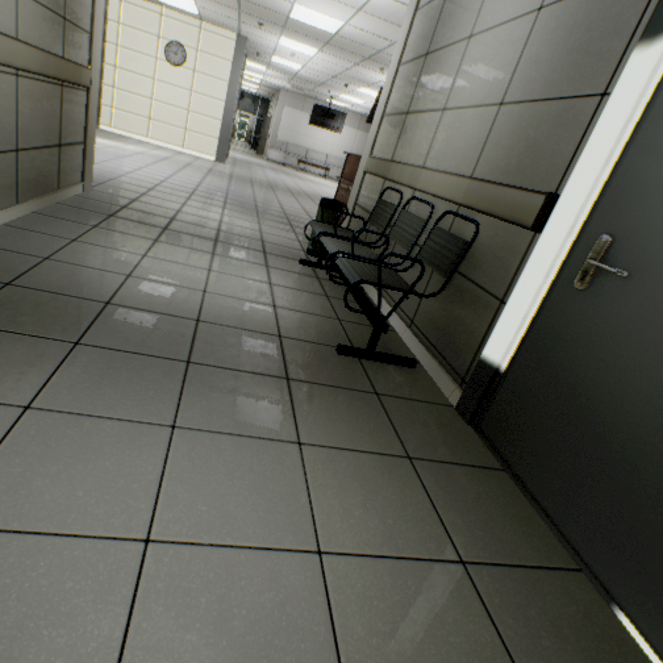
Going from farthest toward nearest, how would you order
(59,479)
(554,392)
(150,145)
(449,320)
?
(150,145)
(449,320)
(554,392)
(59,479)

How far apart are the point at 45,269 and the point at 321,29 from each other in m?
8.66

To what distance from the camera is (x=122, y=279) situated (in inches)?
105

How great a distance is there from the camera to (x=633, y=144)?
171cm

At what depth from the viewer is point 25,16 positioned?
2.75 meters

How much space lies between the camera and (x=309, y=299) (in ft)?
11.2

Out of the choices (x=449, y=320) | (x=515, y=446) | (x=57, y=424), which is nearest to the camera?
(x=57, y=424)

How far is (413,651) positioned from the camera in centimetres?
109

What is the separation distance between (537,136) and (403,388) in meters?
1.50

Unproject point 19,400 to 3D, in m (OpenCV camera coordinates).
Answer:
(-1.12, 0.25, 1.43)

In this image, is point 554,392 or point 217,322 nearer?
point 554,392

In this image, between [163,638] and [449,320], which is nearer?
[163,638]

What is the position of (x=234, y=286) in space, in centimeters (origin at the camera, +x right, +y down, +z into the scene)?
(-74, -34, 317)

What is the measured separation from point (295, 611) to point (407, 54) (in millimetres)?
4928

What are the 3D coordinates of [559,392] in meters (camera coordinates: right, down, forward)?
(0.93, 0.25, 1.79)

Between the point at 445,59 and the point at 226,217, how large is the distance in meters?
3.07

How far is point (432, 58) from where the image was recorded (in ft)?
12.3

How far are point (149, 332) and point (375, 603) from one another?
5.37 feet

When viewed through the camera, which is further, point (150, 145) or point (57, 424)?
point (150, 145)

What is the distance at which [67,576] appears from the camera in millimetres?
973

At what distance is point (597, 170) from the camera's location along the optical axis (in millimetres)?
1826

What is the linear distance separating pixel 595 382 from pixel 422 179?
2196mm

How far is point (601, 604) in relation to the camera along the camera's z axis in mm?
1444
